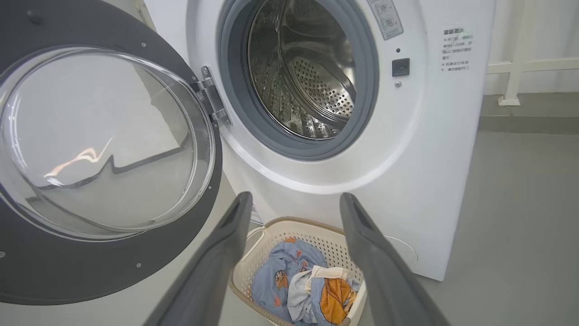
depth of the spot at pixel x=405, y=11	267 millimeters
est. distance the spot at pixel x=405, y=11 to the spot at pixel x=290, y=148	319 millimeters
closer: the spot at pixel x=453, y=67 or the spot at pixel x=228, y=62	the spot at pixel x=453, y=67
depth at the spot at pixel x=372, y=210	461 millimeters
lens-to-spot at pixel x=290, y=148 distance	520 millimeters
the spot at pixel x=188, y=46 observed depth	476 millimeters
